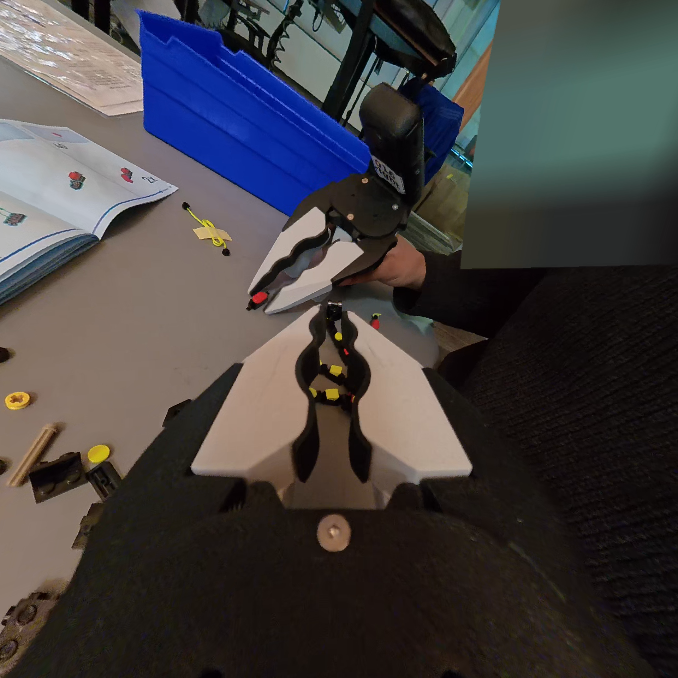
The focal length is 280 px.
Comparing the spider at x=332, y=394 with the blue bin at x=235, y=110, the object at greater depth is the blue bin.
The straight-line distance between the spider at x=332, y=394 and point x=374, y=188 is 19.4 cm.
Of point x=167, y=169 and point x=49, y=560, the one sitting further away is point x=167, y=169.
